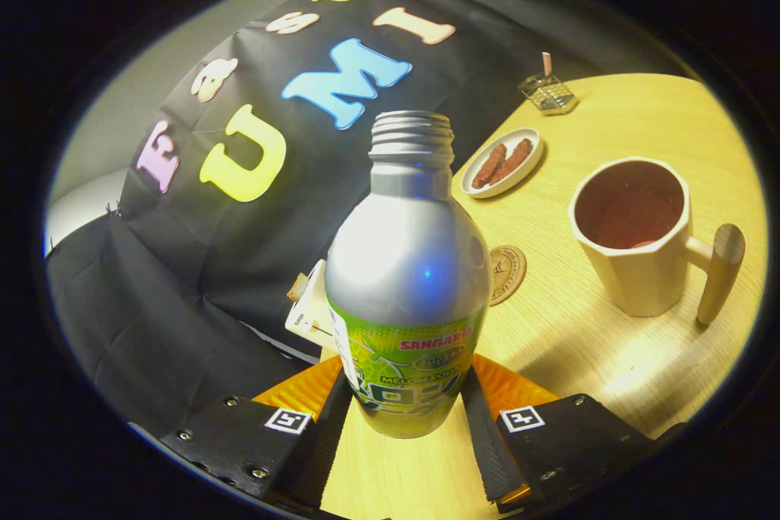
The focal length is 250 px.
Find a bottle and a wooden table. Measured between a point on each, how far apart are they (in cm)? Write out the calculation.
Bottle: at (408, 278), depth ≈ 7.2 cm
Wooden table: at (597, 338), depth ≈ 16.2 cm
Offset across the image ≈ 18.5 cm
Depth offset = 16.2 - 7.2 = 9.0 cm
Total distance = √(offset across the image² + depth offset²) = √(18.5² + 9.0²) = 20.6 cm
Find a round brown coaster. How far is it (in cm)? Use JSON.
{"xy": [508, 272], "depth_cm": 29.9}
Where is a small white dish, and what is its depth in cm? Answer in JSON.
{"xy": [502, 164], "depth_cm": 45.1}
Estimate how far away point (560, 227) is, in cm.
27.1
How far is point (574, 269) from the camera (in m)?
0.22
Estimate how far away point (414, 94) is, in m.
0.59
